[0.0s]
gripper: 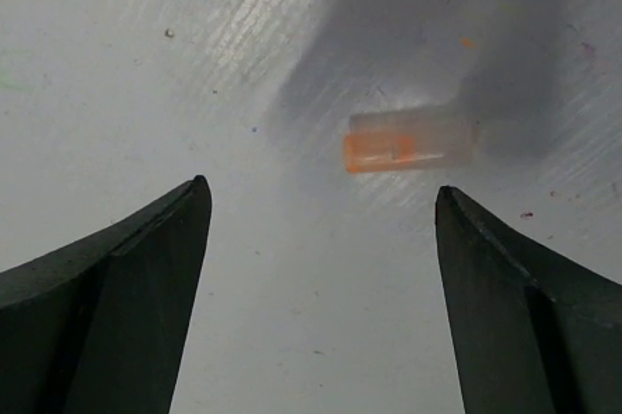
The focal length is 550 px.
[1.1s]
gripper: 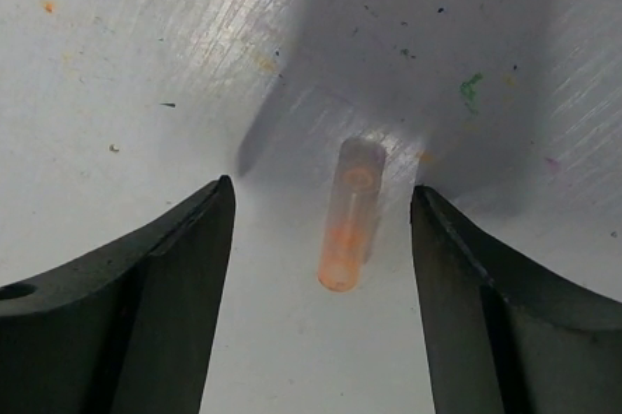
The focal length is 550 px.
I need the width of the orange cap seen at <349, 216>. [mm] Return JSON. {"answer_mm": 14}
